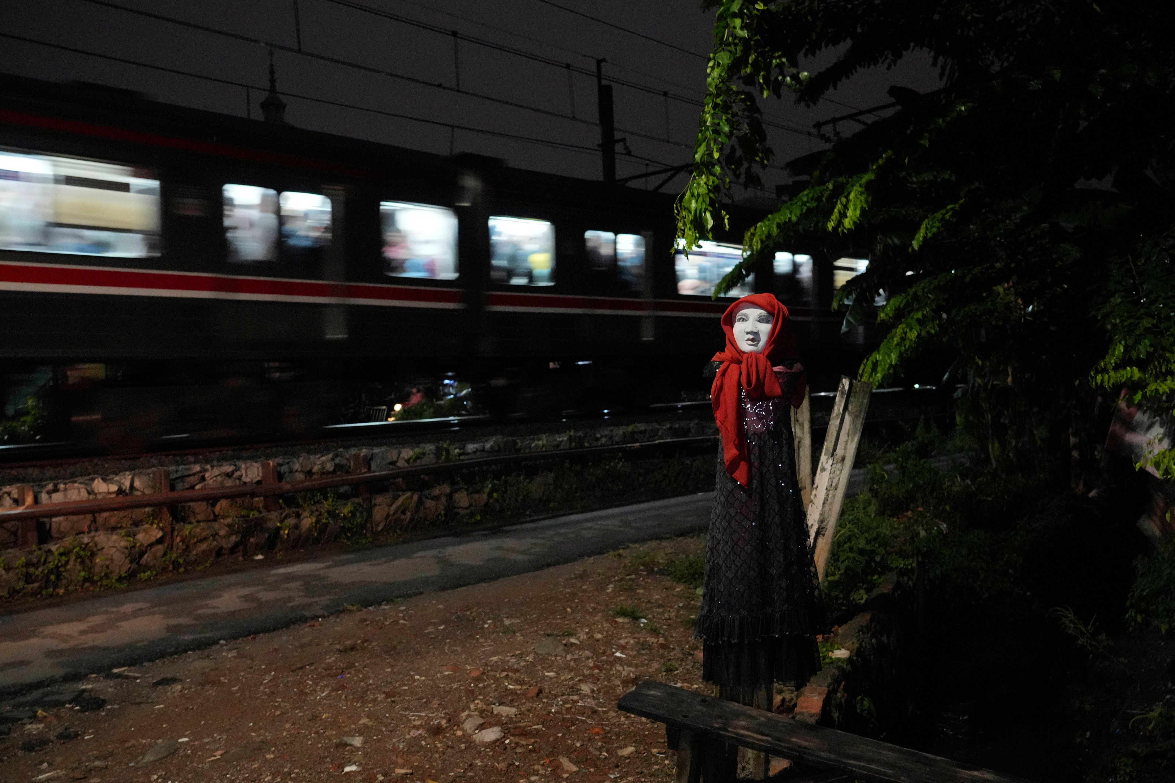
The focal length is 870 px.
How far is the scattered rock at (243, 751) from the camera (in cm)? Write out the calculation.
Edge pixels: (224, 760), (268, 743)
Actual span ~ 21.9 cm
Apparent span = sqrt((268 - 224)**2 + (760 - 743)**2) = 47 px
Distance = focal length * actual span / apparent span = 870 * 21.9 / 47 = 405.4 cm
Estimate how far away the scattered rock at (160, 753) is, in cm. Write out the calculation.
Edge pixels: (138, 760), (178, 746)
Actual span ~ 20.1 cm
Apparent span = sqrt((178 - 138)**2 + (760 - 746)**2) = 42 px
Distance = focal length * actual span / apparent span = 870 * 20.1 / 42 = 416.4 cm
